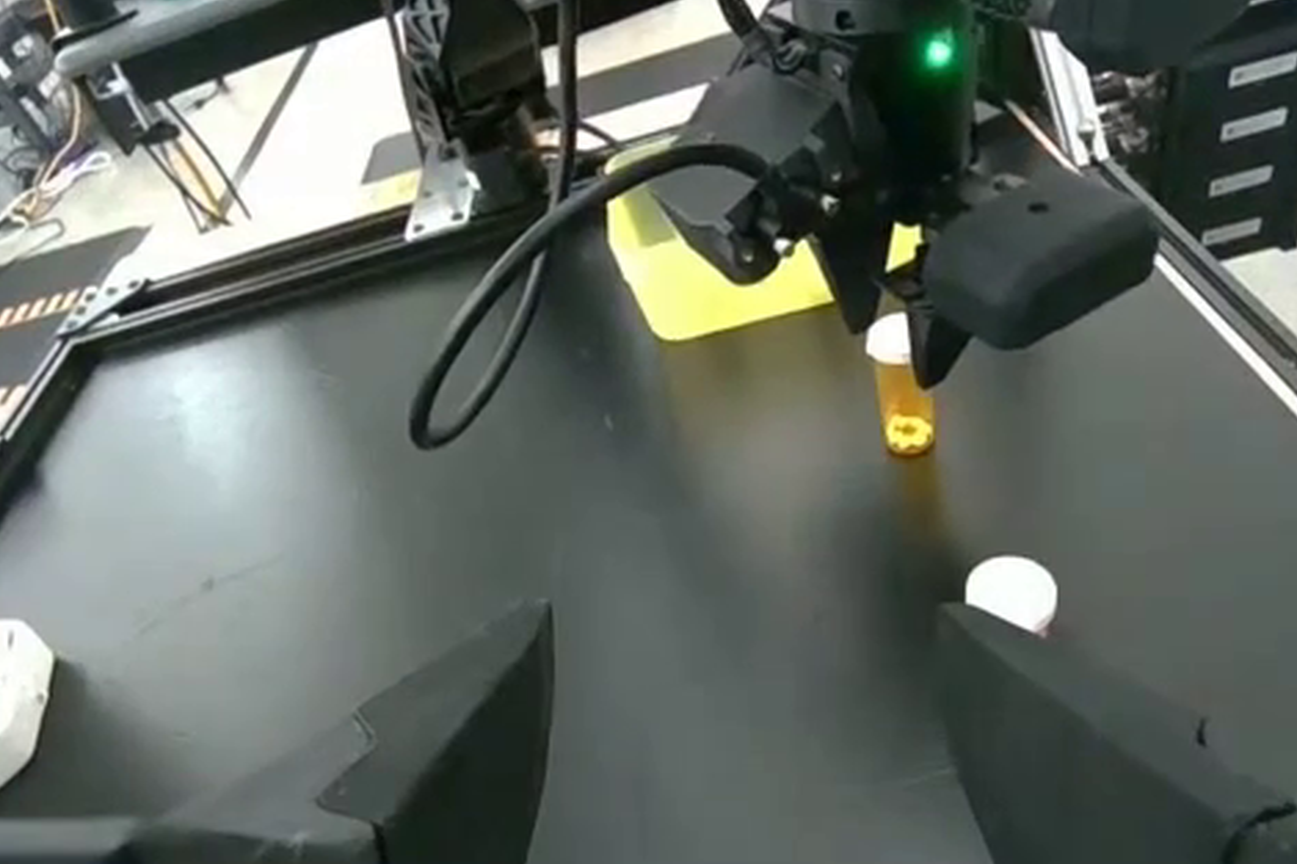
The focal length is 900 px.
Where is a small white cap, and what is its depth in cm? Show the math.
Pixel: (1011, 589)
Edge pixels: (975, 570), (1055, 608)
Span in pixels = sqrt((1055 - 975)^2 + (608 - 570)^2) = 89 px
Physical span: about 2.6 cm
Depth = focal length * physical span / span in pixels = 900 * 2.6 / 89 = 26.3 cm
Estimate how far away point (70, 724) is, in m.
0.42
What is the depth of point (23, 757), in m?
0.41
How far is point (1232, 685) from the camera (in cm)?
29.6
